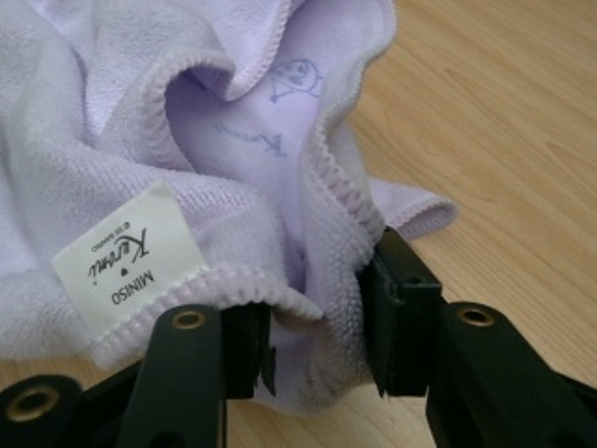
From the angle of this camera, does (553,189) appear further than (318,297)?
Yes

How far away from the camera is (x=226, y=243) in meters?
0.08

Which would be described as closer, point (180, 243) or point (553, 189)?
point (180, 243)

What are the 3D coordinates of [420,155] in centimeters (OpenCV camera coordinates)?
(6.5, -3.6, 22.2)

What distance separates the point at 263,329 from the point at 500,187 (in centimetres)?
17.9

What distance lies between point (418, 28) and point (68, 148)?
0.26m

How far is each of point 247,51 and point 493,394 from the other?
14.5 cm

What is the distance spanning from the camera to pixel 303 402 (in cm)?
9.8

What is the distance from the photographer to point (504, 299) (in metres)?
0.18

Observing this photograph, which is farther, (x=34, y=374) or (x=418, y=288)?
(x=34, y=374)

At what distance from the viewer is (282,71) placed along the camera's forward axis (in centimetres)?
15.8

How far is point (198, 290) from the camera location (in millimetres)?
76

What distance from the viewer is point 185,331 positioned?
6.5 cm

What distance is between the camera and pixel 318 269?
0.09 m

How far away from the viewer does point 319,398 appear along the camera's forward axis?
0.10 metres

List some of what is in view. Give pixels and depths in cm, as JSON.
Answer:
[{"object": "label", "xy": [129, 260], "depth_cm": 8.6}]

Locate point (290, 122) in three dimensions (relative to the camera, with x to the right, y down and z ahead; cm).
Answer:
(-0.3, -3.8, 15.0)
